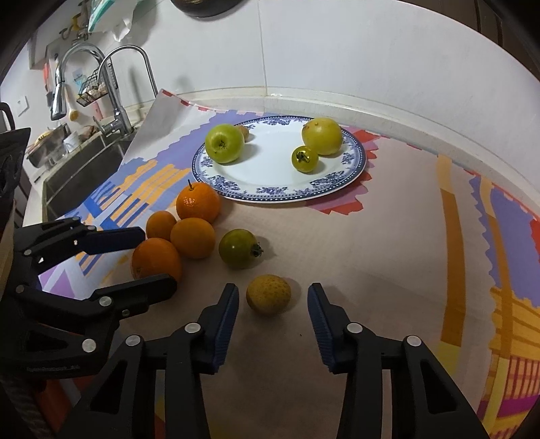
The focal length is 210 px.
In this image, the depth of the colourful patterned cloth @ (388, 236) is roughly 0.16 m.
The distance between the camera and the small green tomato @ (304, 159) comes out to 0.20 m.
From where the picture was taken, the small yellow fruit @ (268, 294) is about 0.12 m away.
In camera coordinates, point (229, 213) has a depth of 0.19 m.
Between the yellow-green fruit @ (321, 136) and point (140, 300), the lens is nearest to point (140, 300).
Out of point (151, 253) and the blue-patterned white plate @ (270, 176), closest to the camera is point (151, 253).
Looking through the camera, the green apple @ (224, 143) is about 0.22 m away.
